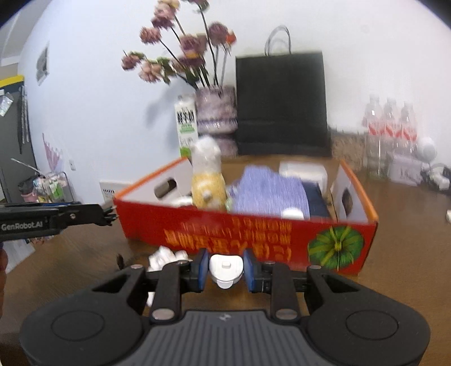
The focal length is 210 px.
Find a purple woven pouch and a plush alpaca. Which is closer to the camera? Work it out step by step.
Purple woven pouch: pixel (263, 192), depth ≈ 27.6 cm
Plush alpaca: pixel (209, 184), depth ≈ 32.4 cm
Comparison: 27.6 < 32.4
Closer to the camera: purple woven pouch
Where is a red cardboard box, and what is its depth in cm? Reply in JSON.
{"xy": [337, 243], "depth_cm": 18.2}
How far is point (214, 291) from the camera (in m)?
0.20
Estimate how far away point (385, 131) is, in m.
0.45
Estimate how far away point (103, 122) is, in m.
0.96
